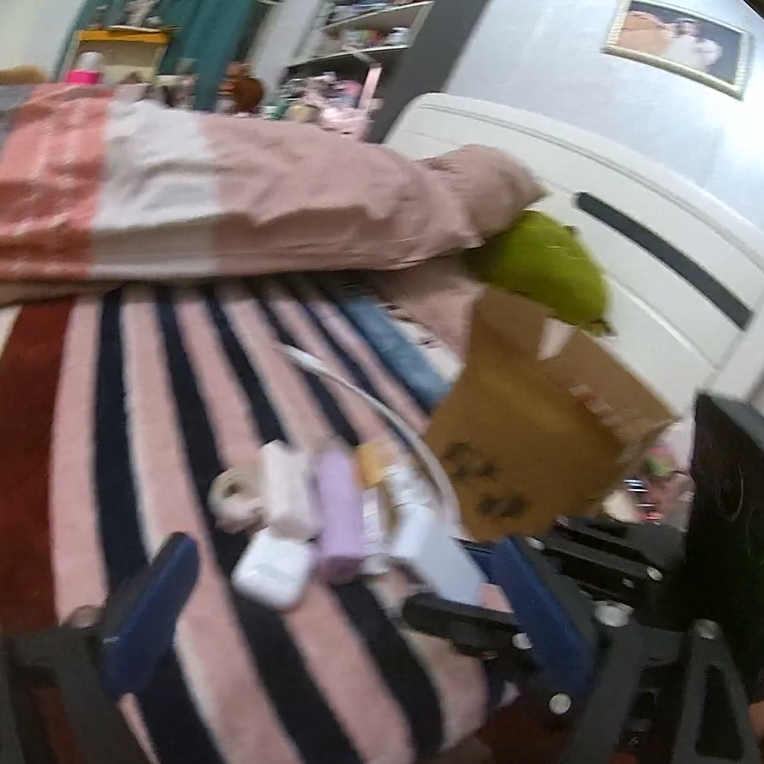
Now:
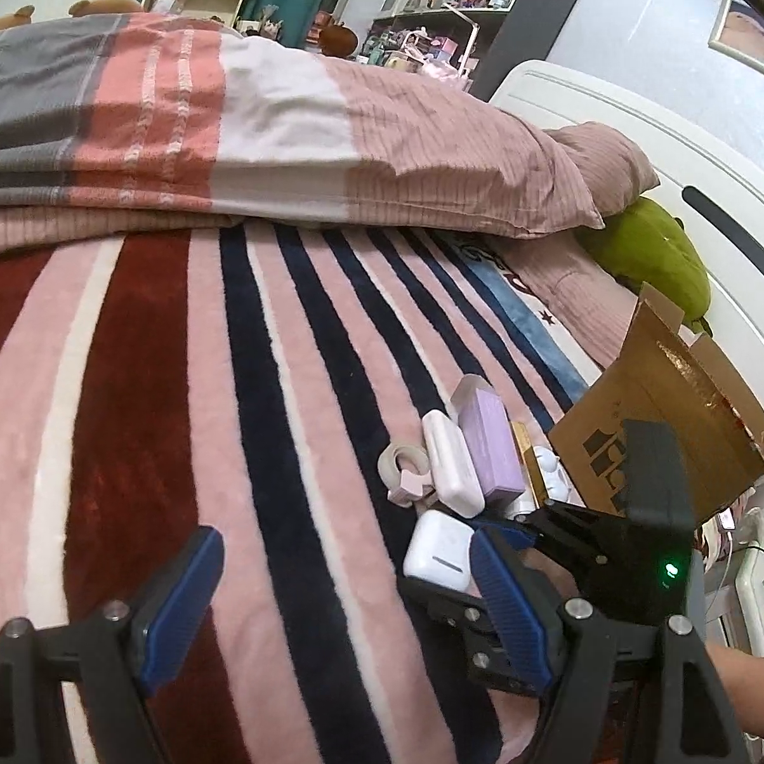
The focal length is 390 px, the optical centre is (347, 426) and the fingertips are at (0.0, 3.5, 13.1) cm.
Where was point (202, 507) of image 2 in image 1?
[57, 533]
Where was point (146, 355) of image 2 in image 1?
[26, 409]
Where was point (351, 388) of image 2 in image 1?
[196, 427]
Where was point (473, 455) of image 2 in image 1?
[306, 480]
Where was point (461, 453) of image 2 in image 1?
[293, 479]
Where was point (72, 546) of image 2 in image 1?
out of view
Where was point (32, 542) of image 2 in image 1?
out of view
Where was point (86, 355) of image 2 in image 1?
out of view
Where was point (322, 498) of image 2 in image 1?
[158, 523]
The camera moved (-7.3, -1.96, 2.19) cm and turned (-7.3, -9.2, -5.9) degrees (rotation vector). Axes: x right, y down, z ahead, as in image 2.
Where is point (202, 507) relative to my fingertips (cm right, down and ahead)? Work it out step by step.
Match in image 1: (57, 533)
Lens distortion: too large to triangulate
Depth by eye ≈ 19.3 cm
Right of the camera ≈ -7.7 cm
Down from the camera ≈ 4.3 cm
Offset = (right, down, depth) - fingertips = (-7.7, 4.3, 19.3) - (0.0, 3.5, 13.1) = (-7.7, 0.8, 6.2) cm
Is that point where the fingertips would close? no
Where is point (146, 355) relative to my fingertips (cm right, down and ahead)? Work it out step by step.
Match in image 1: (26, 409)
Lens distortion: too large to triangulate
Depth by eye ≈ 24.3 cm
Right of the camera ≈ -14.0 cm
Down from the camera ≈ -5.0 cm
Offset = (right, down, depth) - fingertips = (-14.0, -5.0, 24.3) - (0.0, 3.5, 13.1) = (-14.0, -8.5, 11.2) cm
Is that point where the fingertips would close? no
